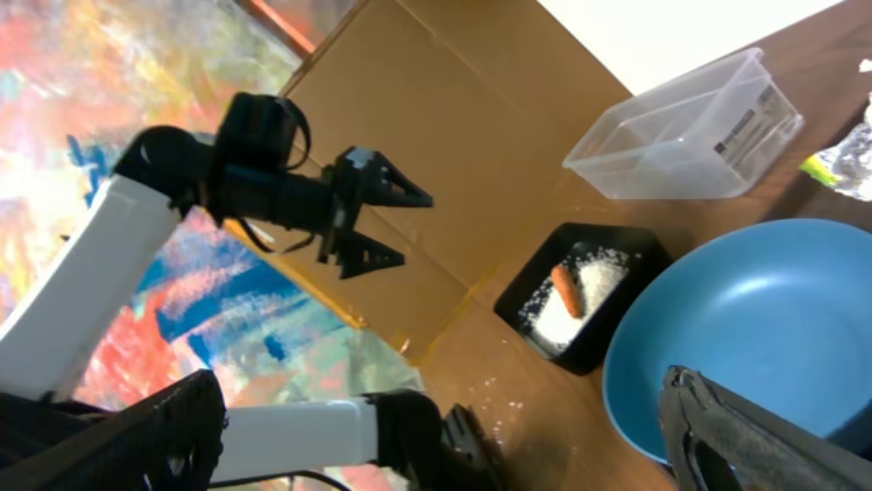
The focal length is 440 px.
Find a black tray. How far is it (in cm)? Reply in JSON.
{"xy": [577, 237], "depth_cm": 70.3}
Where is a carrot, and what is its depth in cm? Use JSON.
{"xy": [562, 278], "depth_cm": 62.0}
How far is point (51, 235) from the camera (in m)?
0.93
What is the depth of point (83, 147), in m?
0.93
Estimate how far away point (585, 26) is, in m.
0.97
